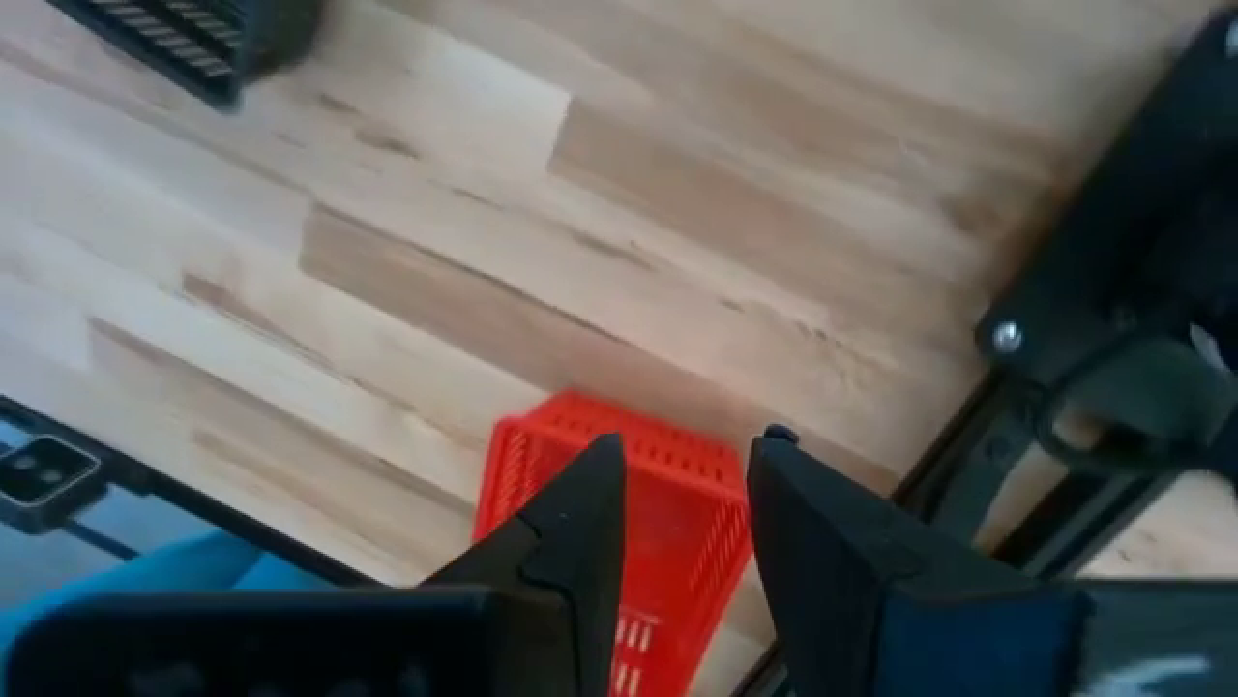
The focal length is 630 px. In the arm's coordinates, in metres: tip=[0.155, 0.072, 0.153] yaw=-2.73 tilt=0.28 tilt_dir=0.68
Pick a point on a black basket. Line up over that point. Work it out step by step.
Black basket: pixel (213, 41)
Going straight down, the gripper lands at: (766, 228)
Error right in the image: about -0.211 m
Error up in the image: about 0.070 m
Image right, in the arm's axes = (cos(yaw), sin(yaw)) = (cos(-2.73), sin(-2.73)) = (-0.916, -0.400)
Image up, in the arm's axes = (-sin(yaw), cos(yaw)) = (0.400, -0.916)
Move = error right * image right + error up * image up = -0.211 * (-0.916, -0.400) + 0.070 * (0.400, -0.916) = (0.221, 0.020) m
New position = tip + move = (0.155, 0.072) + (0.221, 0.020) = (0.376, 0.092) m
Distance to move = sqrt(0.221^2 + 0.020^2) = 0.222 m
Lined up to begin with (within 0.02 m)? 0.222 >= 0.02, so no
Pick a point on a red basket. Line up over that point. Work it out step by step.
Red basket: pixel (689, 543)
Going straight down, the gripper lands at: (766, 228)
Error right in the image: about -0.022 m
Error up in the image: about -0.164 m
Image right, in the arm's axes = (cos(yaw), sin(yaw)) = (cos(-2.73), sin(-2.73)) = (-0.916, -0.400)
Image up, in the arm's axes = (-sin(yaw), cos(yaw)) = (0.400, -0.916)
Move = error right * image right + error up * image up = -0.022 * (-0.916, -0.400) + (-0.164) * (0.400, -0.916) = (-0.045, 0.159) m
New position = tip + move = (0.155, 0.072) + (-0.045, 0.159) = (0.110, 0.231) m
Distance to move = sqrt((-0.045)^2 + 0.159^2) = 0.165 m
Lined up to begin with (within 0.02 m)? 0.165 >= 0.02, so no
